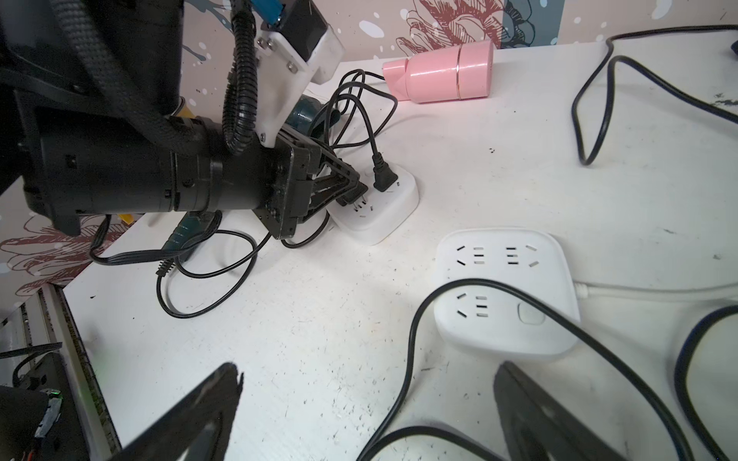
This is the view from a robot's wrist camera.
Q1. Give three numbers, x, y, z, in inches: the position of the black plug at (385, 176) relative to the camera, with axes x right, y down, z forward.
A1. [0.8, -2.1, 11.6]

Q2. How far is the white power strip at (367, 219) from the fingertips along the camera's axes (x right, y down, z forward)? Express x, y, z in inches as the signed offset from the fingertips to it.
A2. [0.0, -2.3, 7.4]

